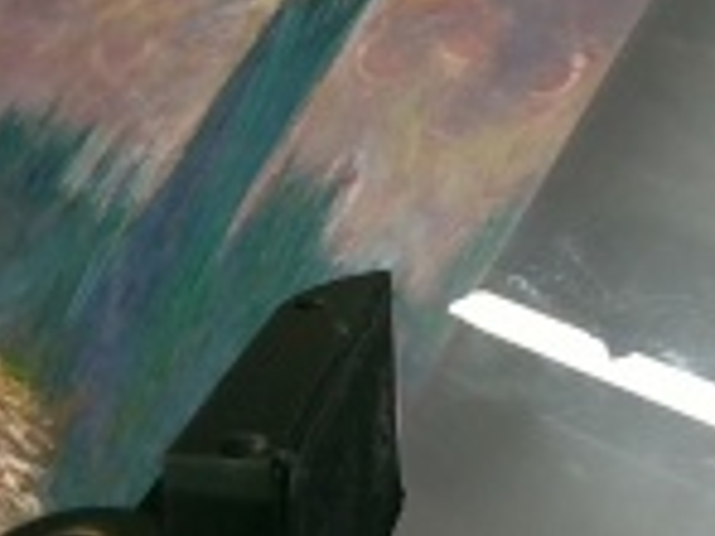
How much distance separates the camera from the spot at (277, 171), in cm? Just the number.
14.0
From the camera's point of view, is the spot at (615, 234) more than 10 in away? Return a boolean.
false
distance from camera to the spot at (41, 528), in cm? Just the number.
7.5
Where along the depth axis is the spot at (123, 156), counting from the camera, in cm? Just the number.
15.9
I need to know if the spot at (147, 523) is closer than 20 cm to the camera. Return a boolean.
true
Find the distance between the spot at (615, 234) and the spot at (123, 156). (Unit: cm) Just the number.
7.2
